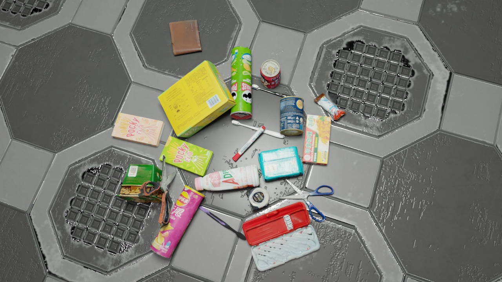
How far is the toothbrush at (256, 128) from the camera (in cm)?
116.8
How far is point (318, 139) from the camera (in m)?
1.128
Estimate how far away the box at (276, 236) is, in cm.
107.4
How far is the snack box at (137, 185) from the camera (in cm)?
110.0
